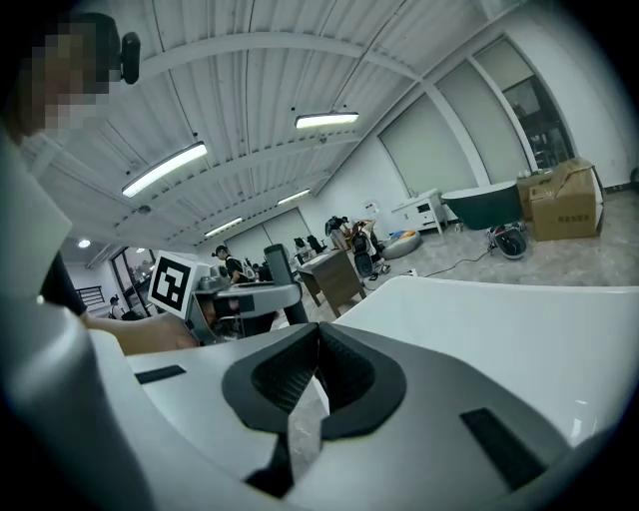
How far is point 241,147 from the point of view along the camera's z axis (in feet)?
6.608

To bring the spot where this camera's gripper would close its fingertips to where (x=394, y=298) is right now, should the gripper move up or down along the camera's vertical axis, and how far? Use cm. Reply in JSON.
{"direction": "down", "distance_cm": 24.1}

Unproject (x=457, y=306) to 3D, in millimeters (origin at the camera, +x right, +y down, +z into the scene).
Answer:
(648, 262, 556)

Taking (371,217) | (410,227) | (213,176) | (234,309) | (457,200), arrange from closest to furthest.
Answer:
(234,309) < (457,200) < (213,176) < (410,227) < (371,217)

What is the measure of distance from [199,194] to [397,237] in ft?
13.659

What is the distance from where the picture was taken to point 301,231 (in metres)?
5.193

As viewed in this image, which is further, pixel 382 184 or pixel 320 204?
pixel 320 204

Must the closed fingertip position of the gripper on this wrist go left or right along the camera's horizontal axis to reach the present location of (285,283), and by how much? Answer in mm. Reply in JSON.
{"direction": "left", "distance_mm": 39}

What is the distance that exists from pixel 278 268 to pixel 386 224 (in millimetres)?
4516

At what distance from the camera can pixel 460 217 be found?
1.977 metres

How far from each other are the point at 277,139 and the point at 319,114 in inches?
36.57

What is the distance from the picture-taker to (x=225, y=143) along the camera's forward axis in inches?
68.40

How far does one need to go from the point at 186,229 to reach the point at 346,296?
4449 millimetres

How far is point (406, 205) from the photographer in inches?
113.89

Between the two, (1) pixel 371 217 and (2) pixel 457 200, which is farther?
(1) pixel 371 217

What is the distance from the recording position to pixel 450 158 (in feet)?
6.819

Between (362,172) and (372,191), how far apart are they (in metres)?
0.618

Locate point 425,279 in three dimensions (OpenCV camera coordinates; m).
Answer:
(0.563, 0.151, 0.721)

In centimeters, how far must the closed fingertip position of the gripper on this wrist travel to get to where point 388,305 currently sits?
90.7

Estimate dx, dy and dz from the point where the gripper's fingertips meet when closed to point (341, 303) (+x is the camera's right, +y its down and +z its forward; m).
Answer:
(0.241, 0.547, 1.586)

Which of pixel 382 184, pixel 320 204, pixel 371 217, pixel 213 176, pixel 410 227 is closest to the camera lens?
pixel 213 176

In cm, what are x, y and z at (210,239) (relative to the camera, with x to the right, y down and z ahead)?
(-375.3, -43.9, 443.5)

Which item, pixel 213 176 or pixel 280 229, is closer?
pixel 213 176

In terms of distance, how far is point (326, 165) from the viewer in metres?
4.452

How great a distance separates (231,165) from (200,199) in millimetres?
1182

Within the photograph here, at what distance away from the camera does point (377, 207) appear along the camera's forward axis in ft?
13.598

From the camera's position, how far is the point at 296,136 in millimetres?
2453
